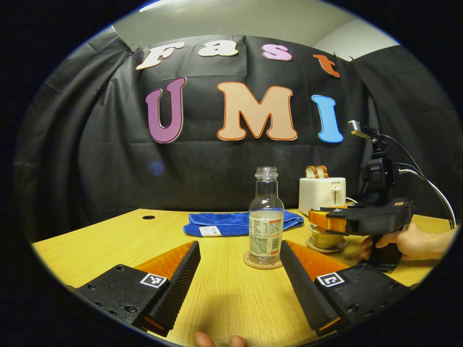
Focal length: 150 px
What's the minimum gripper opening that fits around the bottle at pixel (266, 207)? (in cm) Something like 5.4 centimetres.
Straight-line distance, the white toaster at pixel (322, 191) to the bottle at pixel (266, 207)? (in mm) ~291 millimetres
